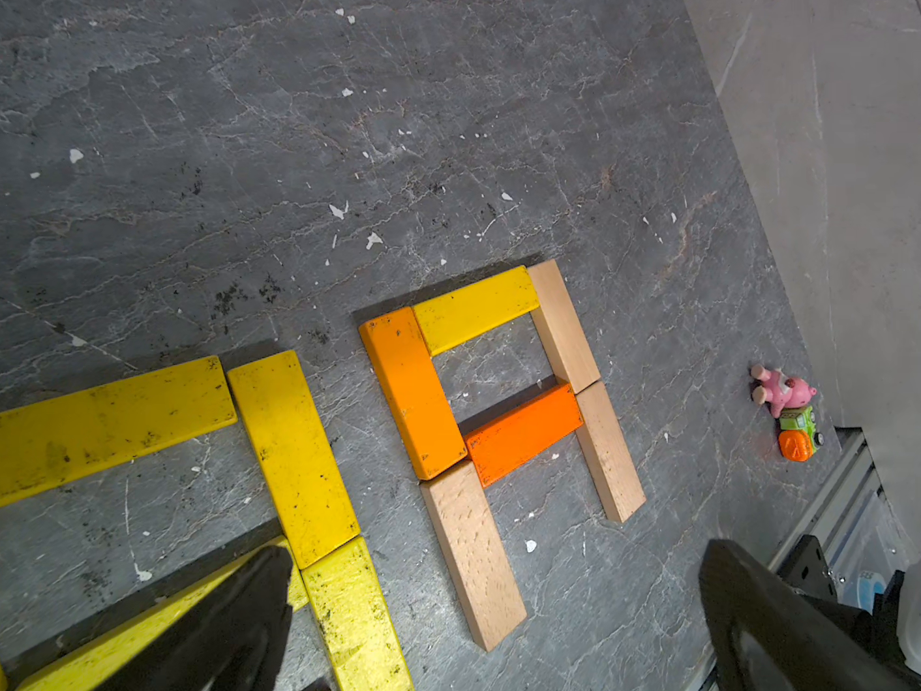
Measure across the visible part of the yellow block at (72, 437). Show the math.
Physical size ≈ 2.9 cm
Endpoints: (61, 397), (83, 476)
Apparent size = √((83 − 61)² + (476 − 397)²) = 82 px
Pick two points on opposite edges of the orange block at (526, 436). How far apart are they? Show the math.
Physical size ≈ 3.1 cm
Endpoints: (512, 410), (537, 454)
Apparent size = √((537 − 512)² + (454 − 410)²) = 51 px
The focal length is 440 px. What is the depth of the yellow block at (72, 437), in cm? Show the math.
Distance from the camera = focal length × physical size ÷ apparent size = 440 × 2.9 ÷ 82 = 15.6 cm
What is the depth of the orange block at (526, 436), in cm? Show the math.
Distance from the camera = focal length × physical size ÷ apparent size = 440 × 3.1 ÷ 51 = 26.7 cm
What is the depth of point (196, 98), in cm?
22.4
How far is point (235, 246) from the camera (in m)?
0.220
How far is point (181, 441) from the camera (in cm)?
18.2
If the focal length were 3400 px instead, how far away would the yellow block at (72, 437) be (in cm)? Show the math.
Distance from the camera = focal length × physical size ÷ apparent size = 3400 × 2.9 ÷ 82 = 120.2 cm
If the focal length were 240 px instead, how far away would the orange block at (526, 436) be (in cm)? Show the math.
Distance from the camera = focal length × physical size ÷ apparent size = 240 × 3.1 ÷ 51 = 14.6 cm
